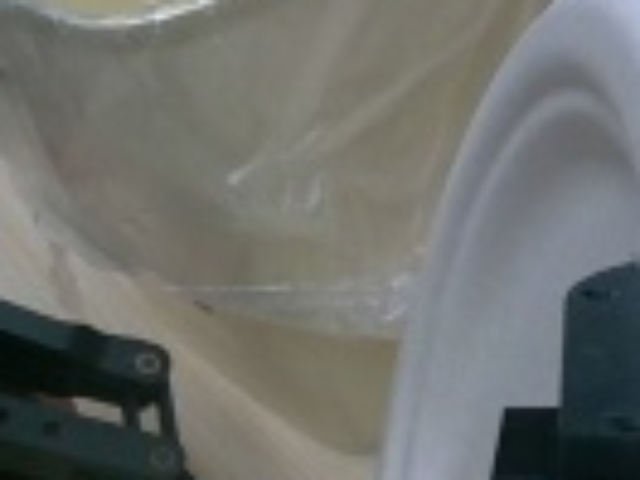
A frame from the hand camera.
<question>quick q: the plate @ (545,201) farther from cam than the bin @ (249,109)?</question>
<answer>no</answer>
